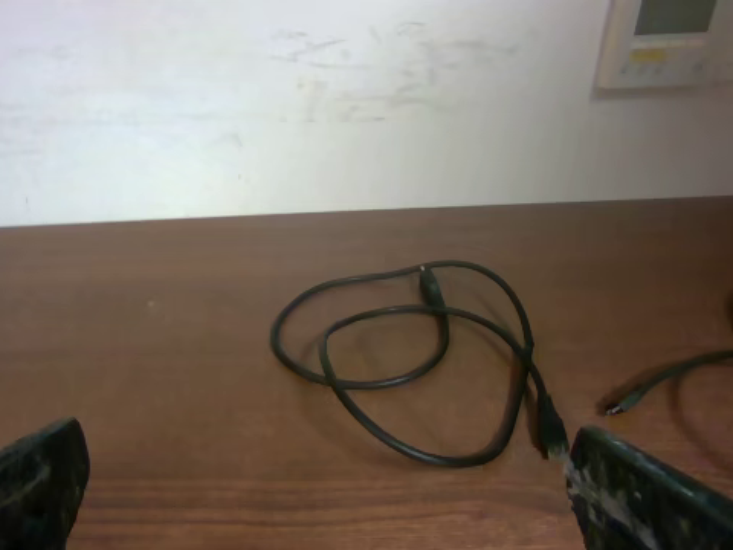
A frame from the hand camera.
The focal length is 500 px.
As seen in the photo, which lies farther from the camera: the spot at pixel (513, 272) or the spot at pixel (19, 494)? The spot at pixel (513, 272).
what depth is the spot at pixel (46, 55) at About 50.2 cm.
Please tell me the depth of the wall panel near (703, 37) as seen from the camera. About 56.1 cm.
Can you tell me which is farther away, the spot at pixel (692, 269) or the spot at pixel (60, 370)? The spot at pixel (692, 269).
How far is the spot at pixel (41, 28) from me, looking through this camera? About 48.8 cm.
